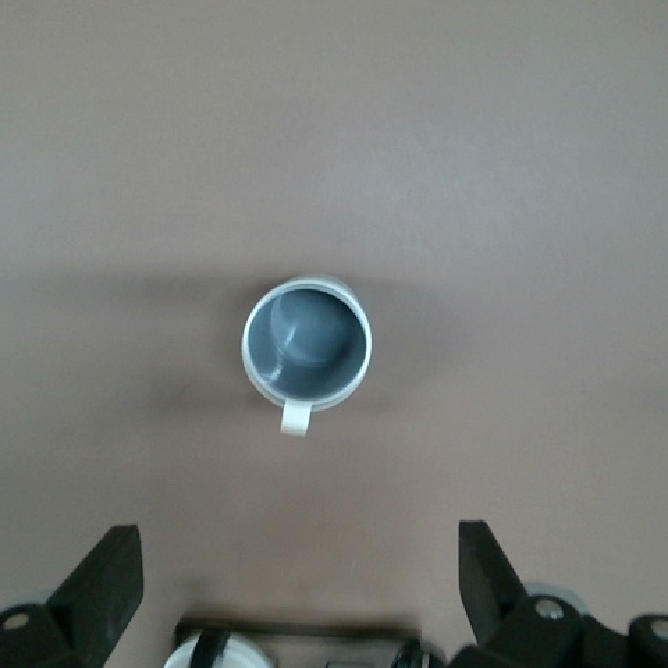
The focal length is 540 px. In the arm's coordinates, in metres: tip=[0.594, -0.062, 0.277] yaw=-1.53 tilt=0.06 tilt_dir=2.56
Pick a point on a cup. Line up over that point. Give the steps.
Cup: pixel (306, 347)
Where the gripper would land: (330, 361)
Error right in the image ≈ -0.019 m
Error up in the image ≈ 0.009 m
Image right, in the arm's axes = (cos(yaw), sin(yaw)) = (cos(-1.53), sin(-1.53)) = (0.041, -0.999)
Image up, in the arm's axes = (-sin(yaw), cos(yaw)) = (0.999, 0.041)
Move = error right * image right + error up * image up = -0.019 * (0.041, -0.999) + 0.009 * (0.999, 0.041) = (0.008, 0.019) m
Goal = tip + move = (0.594, -0.062) + (0.008, 0.019) = (0.602, -0.043) m
Length of the move = sqrt(0.008^2 + 0.019^2) = 0.021 m
Lined up already (within 0.02 m)? 0.021 >= 0.02, so no
